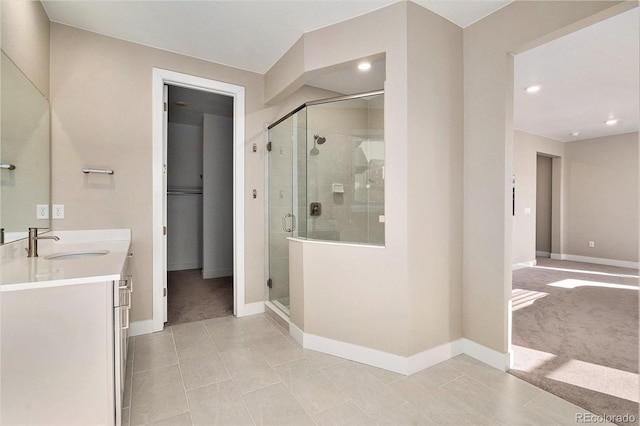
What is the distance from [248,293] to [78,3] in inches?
115

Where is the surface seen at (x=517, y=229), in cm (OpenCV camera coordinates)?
(394, 33, 583)

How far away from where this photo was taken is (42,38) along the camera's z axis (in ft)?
7.42

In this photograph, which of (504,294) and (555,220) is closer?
(504,294)

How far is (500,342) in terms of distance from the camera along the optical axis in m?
2.17

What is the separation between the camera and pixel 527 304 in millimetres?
3625

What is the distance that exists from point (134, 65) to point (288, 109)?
153cm

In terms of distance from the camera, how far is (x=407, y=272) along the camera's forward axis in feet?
6.93

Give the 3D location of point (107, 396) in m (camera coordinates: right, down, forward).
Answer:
(-1.00, 0.86, 1.37)

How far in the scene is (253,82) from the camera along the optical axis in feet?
10.9

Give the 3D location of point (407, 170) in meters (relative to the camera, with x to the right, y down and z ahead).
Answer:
(0.63, -0.31, 2.11)

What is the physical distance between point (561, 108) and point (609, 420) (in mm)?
4540

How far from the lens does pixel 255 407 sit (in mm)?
1753

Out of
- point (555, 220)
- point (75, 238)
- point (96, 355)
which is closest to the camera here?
point (96, 355)

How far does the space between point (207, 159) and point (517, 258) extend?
6.24 metres

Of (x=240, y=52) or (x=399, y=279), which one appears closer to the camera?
(x=399, y=279)

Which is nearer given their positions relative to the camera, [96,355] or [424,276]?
[96,355]

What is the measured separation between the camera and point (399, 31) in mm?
2135

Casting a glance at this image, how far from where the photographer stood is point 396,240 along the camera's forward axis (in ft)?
7.06

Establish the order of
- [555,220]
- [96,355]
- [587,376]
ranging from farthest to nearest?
1. [555,220]
2. [587,376]
3. [96,355]

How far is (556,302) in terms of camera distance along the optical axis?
371 centimetres

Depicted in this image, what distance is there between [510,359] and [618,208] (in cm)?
628

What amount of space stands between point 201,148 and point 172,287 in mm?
2790
